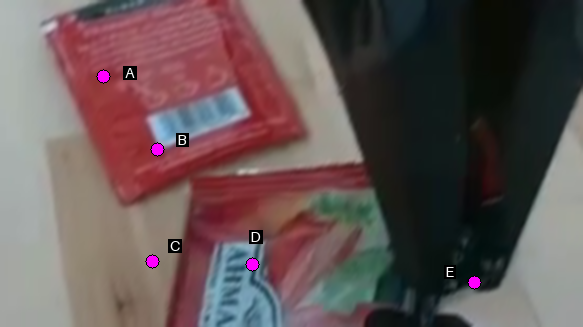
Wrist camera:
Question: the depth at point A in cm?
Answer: Around 22.8 cm

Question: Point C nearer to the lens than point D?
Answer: No

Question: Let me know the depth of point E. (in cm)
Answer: Around 10.0 cm

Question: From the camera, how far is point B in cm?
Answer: Around 21.7 cm

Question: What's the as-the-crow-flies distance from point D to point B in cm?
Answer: Around 10.7 cm

